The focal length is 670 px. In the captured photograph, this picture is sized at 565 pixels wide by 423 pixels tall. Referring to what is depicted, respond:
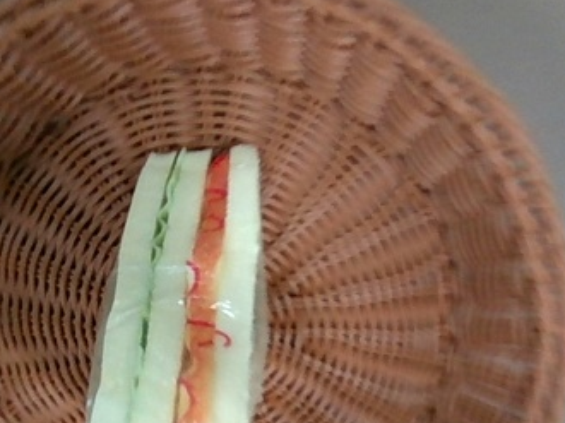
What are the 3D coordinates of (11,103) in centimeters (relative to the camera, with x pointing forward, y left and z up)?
(26.7, 10.6, 4.2)

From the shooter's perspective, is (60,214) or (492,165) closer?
(492,165)

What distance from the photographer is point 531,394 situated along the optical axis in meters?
0.259

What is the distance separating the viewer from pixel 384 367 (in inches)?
11.80

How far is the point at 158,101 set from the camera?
282 millimetres

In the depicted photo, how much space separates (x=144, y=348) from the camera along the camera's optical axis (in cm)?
21.3

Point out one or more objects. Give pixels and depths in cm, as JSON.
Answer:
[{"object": "sandwich", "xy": [175, 362], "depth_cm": 21.0}]

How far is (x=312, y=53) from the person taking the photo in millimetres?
265

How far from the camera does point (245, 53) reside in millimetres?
270

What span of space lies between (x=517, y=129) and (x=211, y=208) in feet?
0.389

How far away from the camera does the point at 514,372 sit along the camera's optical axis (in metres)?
0.268

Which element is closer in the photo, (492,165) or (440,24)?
(492,165)

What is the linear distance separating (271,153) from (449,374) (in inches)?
5.01

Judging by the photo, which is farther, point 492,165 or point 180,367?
point 492,165

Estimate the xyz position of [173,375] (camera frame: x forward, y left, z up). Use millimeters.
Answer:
(207, 34, -52)

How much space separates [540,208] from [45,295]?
211 mm

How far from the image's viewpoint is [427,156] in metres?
0.275

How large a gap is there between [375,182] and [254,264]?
0.082 metres
